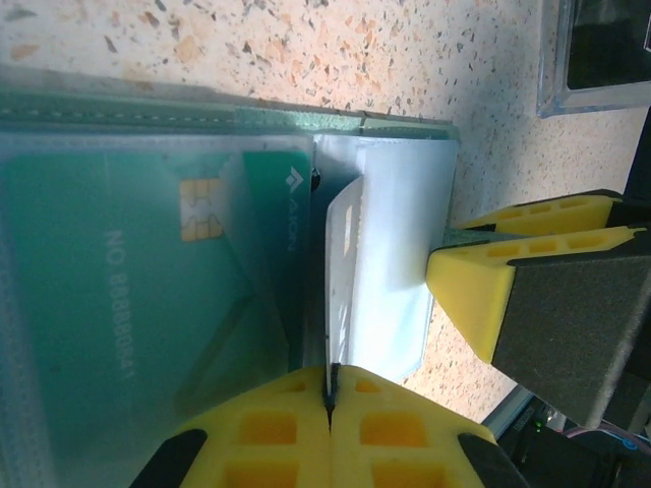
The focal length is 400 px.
Q: Can you see whether the green card at (132, 275) or the thin white card at (343, 254) is farther from the camera? Answer in a sentence.
A: The more distant is the thin white card.
Q: Work out how far the spot at (599, 167) is from the camera's viewpoint. Answer in a sentence.
A: The spot at (599, 167) sits about 36.3 cm away.
Q: Distance of the green card at (132, 275) relative to the thin white card at (343, 254)? Tell me briefly.
A: About 4.8 cm apart.
Q: From the camera, how far is the spot at (174, 47)? Tell me briefly.
A: Looks like 7.3 cm.
Q: Figure out whether the spot at (481, 212) or the spot at (352, 260) is nearer the camera. Tell me briefly.
A: Should be the spot at (352, 260).
Q: Quick one: depth of the spot at (616, 199)? Tell me briefly.
A: 14.8 cm.
Q: what is distance between the spot at (115, 155) and the spot at (352, 260)
Tell me briefly.
A: approx 6.3 cm
Q: depth from camera for the spot at (115, 155)
Tell me briefly.
A: About 7.0 cm from the camera.
